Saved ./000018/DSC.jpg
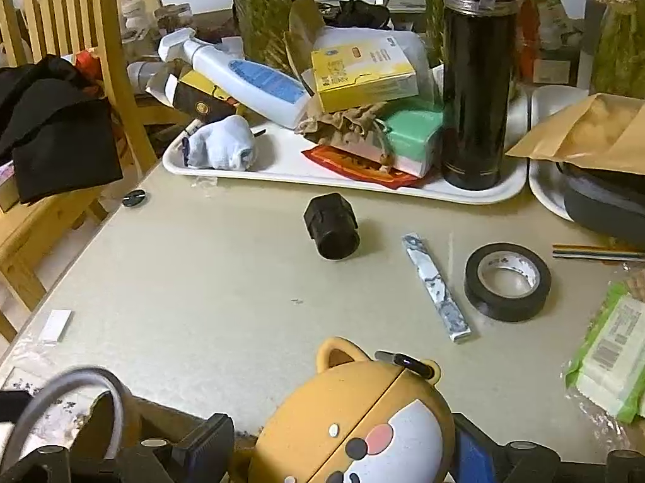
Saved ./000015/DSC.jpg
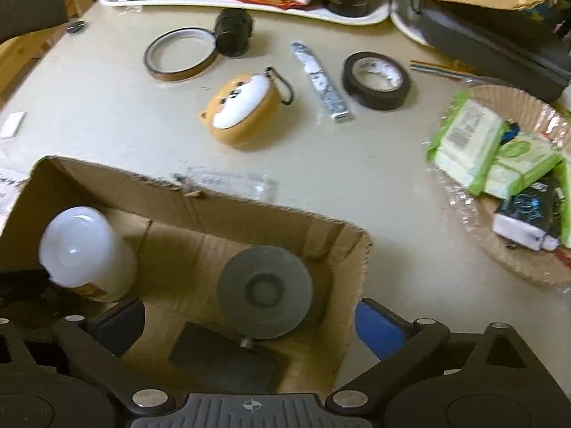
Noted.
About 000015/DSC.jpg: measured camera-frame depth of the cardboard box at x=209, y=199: 202 mm.
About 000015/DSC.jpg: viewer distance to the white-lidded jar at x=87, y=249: 195 mm.
